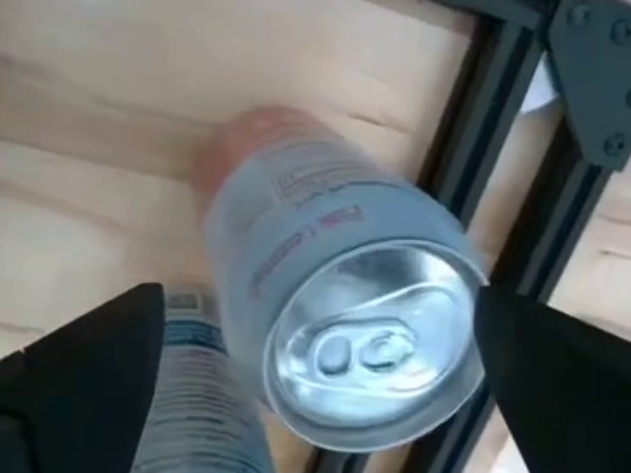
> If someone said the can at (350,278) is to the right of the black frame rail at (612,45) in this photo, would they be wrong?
Yes.
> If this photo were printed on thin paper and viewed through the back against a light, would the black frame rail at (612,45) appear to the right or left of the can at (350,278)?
Left.
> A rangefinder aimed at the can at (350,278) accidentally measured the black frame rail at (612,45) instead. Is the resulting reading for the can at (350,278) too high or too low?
Too high.
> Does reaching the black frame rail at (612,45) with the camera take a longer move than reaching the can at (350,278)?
Yes.
